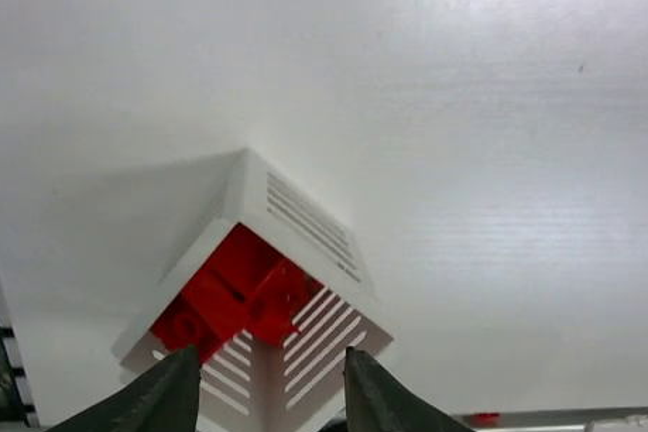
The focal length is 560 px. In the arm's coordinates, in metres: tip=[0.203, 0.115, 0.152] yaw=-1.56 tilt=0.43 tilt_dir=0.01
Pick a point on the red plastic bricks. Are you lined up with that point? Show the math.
Red plastic bricks: at (240, 294)
Spot straight below the gripper: (276, 247)
Gap right in the image ≈ -0.015 m
Gap up in the image ≈ -0.019 m
Image right, in the arm's axes = (cos(yaw), sin(yaw)) = (cos(-1.56), sin(-1.56)) = (0.011, -1.000)
Image up, in the arm's axes = (-sin(yaw), cos(yaw)) = (1.000, 0.011)
Move = gap right × image right + gap up × image up = -0.015 × (0.011, -1.000) + (-0.019) × (1.000, 0.011) = (-0.019, 0.015) m
Target = tip + move = (0.203, 0.115) + (-0.019, 0.015) = (0.184, 0.130) m
Distance to move = √((-0.019)² + 0.015²) = 0.024 m
Lined up (within 0.02 m)? 0.024 ≥ 0.02, so no
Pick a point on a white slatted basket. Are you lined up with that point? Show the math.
White slatted basket: at (318, 230)
Spot straight below the gripper: (276, 247)
Gap right in the image ≈ 0.018 m
Gap up in the image ≈ 0.000 m
Image right, in the arm's axes = (cos(yaw), sin(yaw)) = (cos(-1.56), sin(-1.56)) = (0.011, -1.000)
Image up, in the arm's axes = (-sin(yaw), cos(yaw)) = (1.000, 0.011)
Move = gap right × image right + gap up × image up = 0.018 × (0.011, -1.000) + 0.000 × (1.000, 0.011) = (0.000, -0.018) m
Target = tip + move = (0.203, 0.115) + (0.000, -0.018) = (0.203, 0.097) m
Distance to move = √(0.000² + (-0.018)²) = 0.018 m
Lined up (within 0.02 m)? 0.018 < 0.02, so yes
